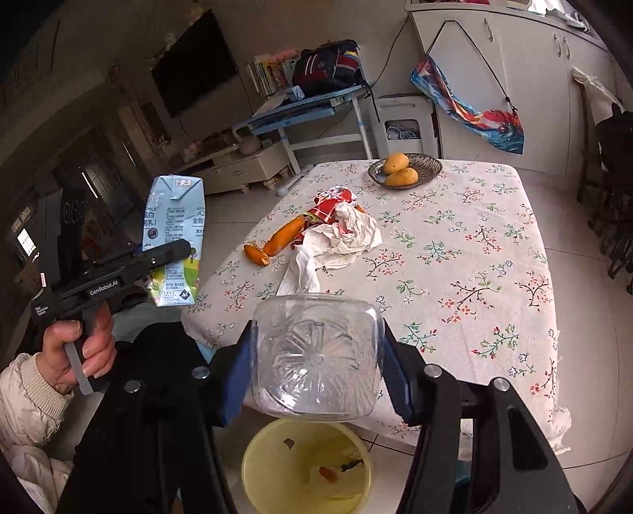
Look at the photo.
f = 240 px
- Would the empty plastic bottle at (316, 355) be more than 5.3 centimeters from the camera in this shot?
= yes
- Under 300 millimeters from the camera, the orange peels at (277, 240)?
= no
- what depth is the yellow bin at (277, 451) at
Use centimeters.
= 37.2
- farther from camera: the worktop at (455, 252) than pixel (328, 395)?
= yes
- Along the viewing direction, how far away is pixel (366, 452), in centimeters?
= 27.4
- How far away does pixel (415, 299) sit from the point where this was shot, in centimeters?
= 24.7
